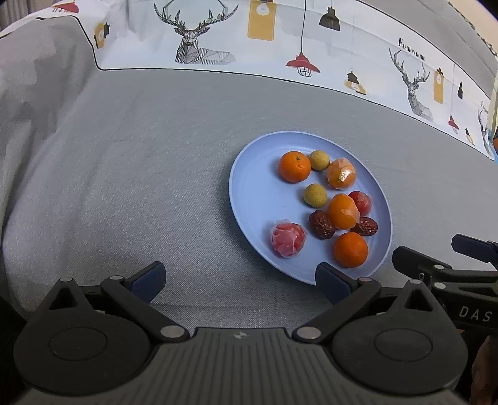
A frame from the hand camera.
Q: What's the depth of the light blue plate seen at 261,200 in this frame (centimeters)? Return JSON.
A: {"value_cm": 24.7}
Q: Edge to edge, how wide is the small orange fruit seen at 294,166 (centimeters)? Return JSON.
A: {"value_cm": 3.7}
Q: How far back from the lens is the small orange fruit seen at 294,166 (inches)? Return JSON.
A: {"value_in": 9.9}
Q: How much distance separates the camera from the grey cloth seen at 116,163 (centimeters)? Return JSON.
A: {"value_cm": 24.6}
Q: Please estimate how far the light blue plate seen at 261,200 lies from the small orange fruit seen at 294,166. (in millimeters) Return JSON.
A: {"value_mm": 54}
